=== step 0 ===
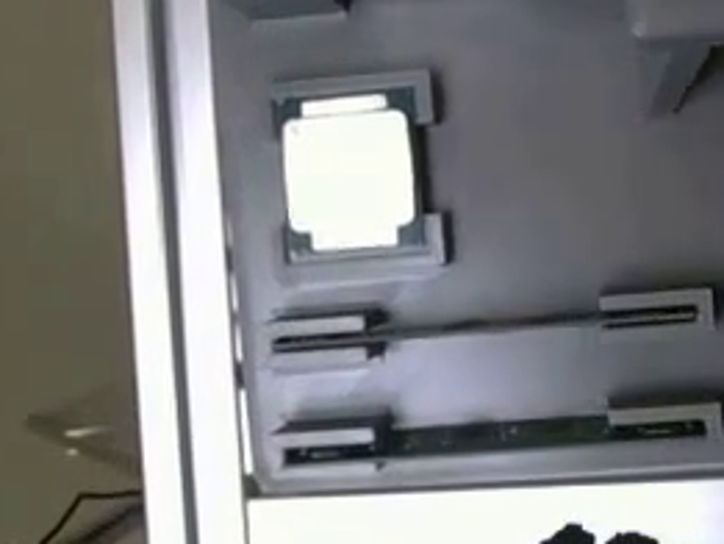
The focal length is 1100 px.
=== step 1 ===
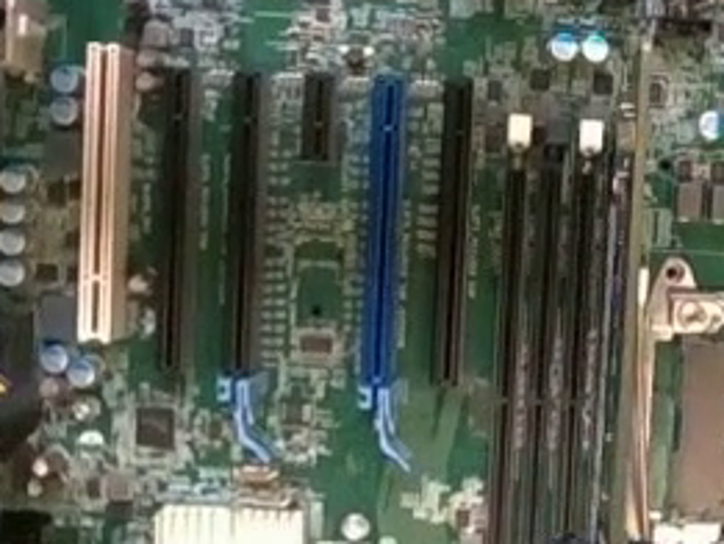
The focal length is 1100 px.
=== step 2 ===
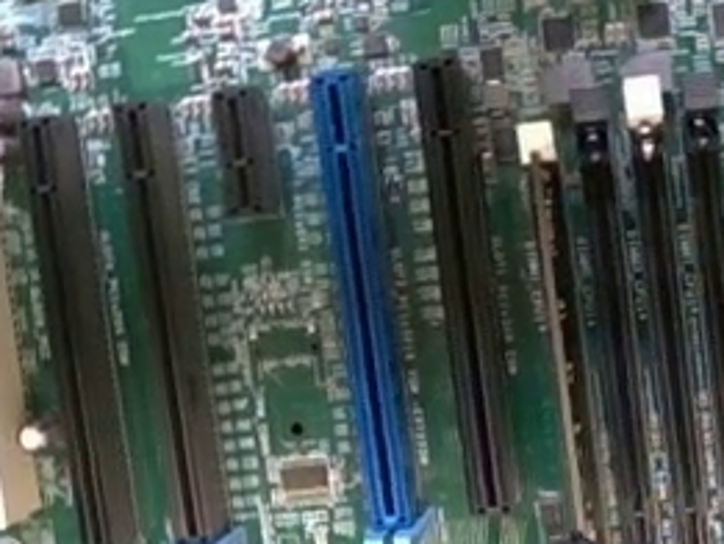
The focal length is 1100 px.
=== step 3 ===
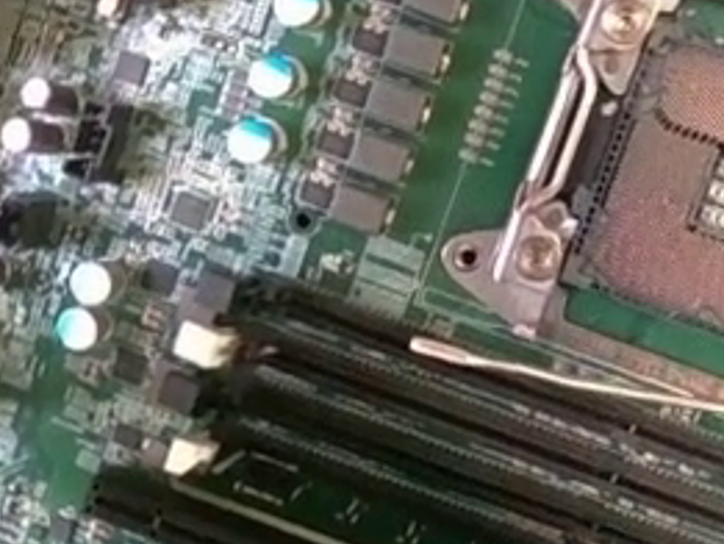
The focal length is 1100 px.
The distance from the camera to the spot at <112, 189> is 221 millimeters.
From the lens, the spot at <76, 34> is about 220 millimeters away.
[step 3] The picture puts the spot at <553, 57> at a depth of 202 millimeters.
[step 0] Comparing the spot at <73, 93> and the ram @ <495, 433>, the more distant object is the spot at <73, 93>.
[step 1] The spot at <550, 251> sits 324 millimeters from the camera.
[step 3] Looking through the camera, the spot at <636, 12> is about 191 millimeters away.
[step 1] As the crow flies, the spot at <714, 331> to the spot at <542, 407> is 57 millimeters.
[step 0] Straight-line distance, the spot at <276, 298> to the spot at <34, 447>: 1032 millimeters.
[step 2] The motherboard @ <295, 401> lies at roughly 230 millimeters from the camera.
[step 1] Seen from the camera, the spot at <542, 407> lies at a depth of 327 millimeters.
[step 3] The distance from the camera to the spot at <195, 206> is 218 millimeters.
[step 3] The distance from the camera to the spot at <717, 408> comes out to 189 millimeters.
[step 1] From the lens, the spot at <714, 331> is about 320 millimeters away.
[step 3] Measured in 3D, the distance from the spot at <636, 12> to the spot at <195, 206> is 91 millimeters.
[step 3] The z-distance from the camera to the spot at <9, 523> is 232 millimeters.
